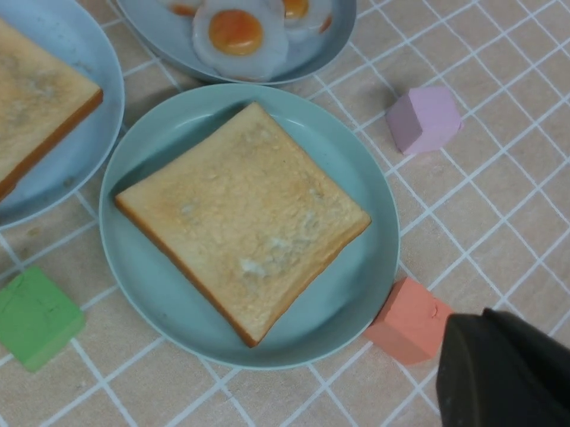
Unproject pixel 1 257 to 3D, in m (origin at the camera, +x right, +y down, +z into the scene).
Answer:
(-0.155, 0.024, 0.291)

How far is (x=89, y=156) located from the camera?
12.78 inches

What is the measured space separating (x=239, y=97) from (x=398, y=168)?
0.413 ft

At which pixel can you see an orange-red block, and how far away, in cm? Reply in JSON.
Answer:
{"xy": [408, 320], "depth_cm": 30.9}

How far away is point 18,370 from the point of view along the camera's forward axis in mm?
271

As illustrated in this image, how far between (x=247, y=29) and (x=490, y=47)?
0.22m

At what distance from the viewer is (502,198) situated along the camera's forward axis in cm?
41.1

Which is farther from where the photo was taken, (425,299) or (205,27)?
(205,27)

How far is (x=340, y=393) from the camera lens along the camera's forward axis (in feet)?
1.03

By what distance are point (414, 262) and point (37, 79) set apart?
0.870 ft

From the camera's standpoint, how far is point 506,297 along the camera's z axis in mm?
376

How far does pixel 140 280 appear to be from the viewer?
302mm

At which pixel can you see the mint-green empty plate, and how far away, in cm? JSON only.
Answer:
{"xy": [365, 178], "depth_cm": 36.8}

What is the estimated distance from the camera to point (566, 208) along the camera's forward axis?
1.396 ft

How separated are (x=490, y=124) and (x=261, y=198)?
0.22 m

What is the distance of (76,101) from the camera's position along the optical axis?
0.32 m

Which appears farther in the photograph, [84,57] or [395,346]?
[84,57]

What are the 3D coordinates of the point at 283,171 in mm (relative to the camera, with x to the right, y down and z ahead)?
(-1, -27, 342)

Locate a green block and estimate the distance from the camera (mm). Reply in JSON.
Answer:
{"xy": [30, 317], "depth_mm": 252}

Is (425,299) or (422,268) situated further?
(422,268)
